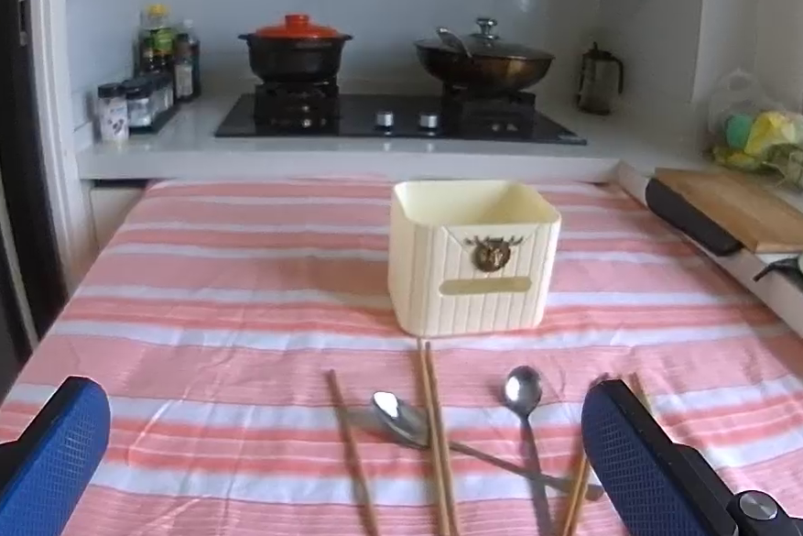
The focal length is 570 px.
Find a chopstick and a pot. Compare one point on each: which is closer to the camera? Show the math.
Chopstick: pixel (349, 445), depth ~ 42.8 cm
Pot: pixel (288, 52), depth ~ 115.0 cm
Comparison: 42.8 < 115.0
Closer to the camera: chopstick
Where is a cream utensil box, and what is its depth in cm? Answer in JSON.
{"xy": [472, 246], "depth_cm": 53.5}
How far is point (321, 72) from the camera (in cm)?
120.5
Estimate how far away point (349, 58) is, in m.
1.495
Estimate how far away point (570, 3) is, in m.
1.443
